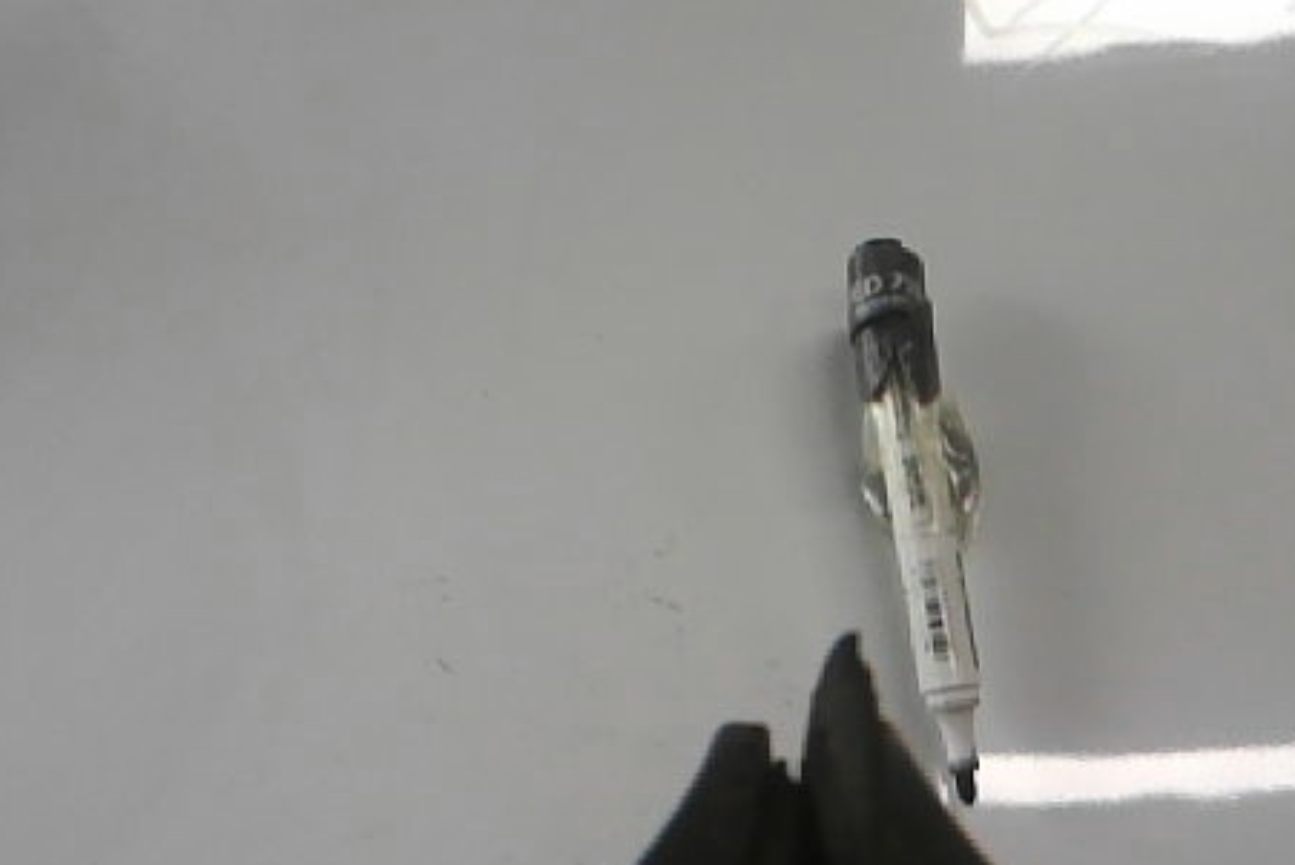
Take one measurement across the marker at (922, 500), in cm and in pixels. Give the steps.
Physical span ≈ 12.8 cm
Edge pixels: (899, 243), (946, 764)
Span in pixels = √((946 − 899)² + (764 − 243)²) = 523 px
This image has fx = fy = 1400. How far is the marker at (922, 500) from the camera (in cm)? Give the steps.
Depth = focal length × physical span ÷ span in pixels = 1400 × 12.8 ÷ 523 = 34.3 cm
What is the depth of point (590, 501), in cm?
36.2
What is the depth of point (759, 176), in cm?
38.3
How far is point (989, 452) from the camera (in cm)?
36.1
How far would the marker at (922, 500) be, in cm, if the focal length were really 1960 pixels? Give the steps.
Depth = focal length × physical span ÷ span in pixels = 1960 × 12.8 ÷ 523 = 48.0 cm
